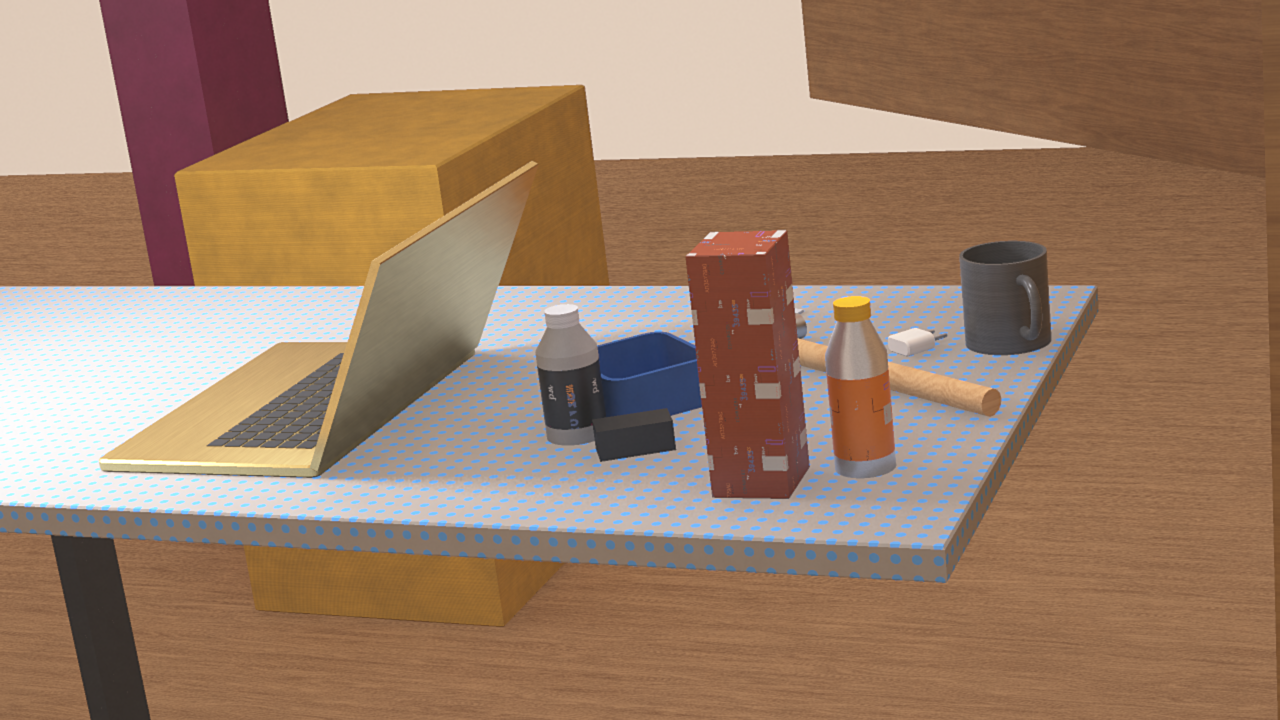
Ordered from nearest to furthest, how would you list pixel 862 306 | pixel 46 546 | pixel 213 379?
pixel 862 306
pixel 213 379
pixel 46 546

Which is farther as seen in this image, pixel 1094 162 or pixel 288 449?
pixel 1094 162

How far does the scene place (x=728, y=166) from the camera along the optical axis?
6511 mm

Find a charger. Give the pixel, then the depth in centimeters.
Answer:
(913,341), 198.9 centimeters

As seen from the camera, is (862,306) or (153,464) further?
(153,464)

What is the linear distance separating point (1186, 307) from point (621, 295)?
2.675 metres

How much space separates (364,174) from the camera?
3.287 meters

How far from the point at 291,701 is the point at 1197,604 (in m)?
1.427

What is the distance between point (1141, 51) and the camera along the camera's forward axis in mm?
5925

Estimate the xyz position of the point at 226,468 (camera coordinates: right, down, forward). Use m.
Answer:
(-0.372, 0.098, 1.890)

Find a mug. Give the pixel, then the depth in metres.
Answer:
[1005,297], 1.946 metres

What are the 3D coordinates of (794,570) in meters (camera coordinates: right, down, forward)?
(0.119, 0.162, 1.617)

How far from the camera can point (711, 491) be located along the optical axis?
170.7 cm

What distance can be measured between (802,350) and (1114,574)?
5.227 ft

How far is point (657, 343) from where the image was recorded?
6.584ft

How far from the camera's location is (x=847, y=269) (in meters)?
5.271

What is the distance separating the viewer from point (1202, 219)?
17.505ft

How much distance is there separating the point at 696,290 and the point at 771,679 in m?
1.639

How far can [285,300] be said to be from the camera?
244.4cm
